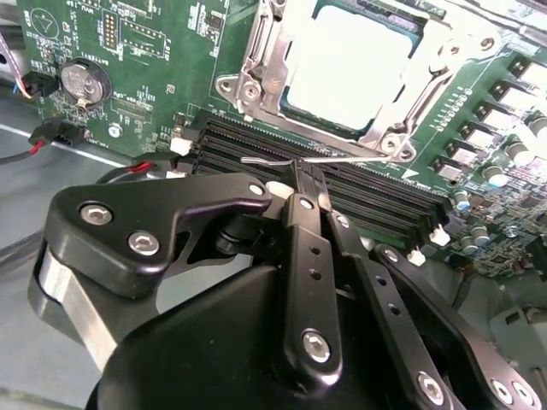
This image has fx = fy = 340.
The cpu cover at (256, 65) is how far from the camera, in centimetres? 14.3 centimetres.
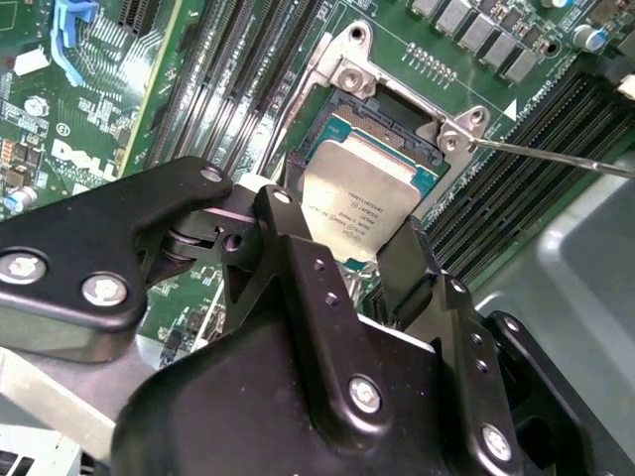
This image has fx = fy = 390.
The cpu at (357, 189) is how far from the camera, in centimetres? 14.4 centimetres.
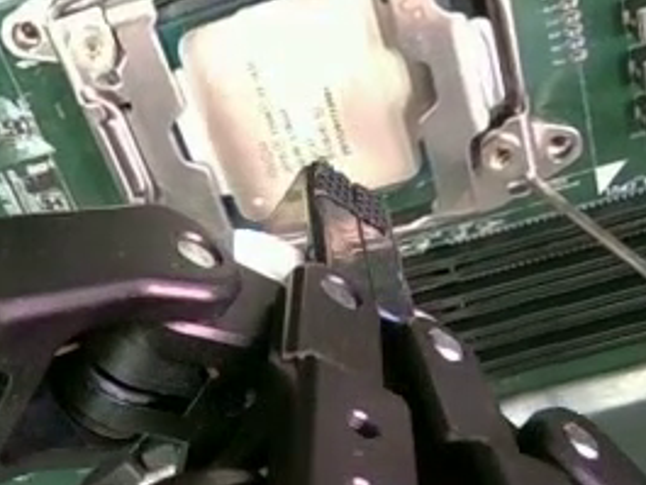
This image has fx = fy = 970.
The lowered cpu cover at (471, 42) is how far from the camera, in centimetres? 17.7 centimetres.
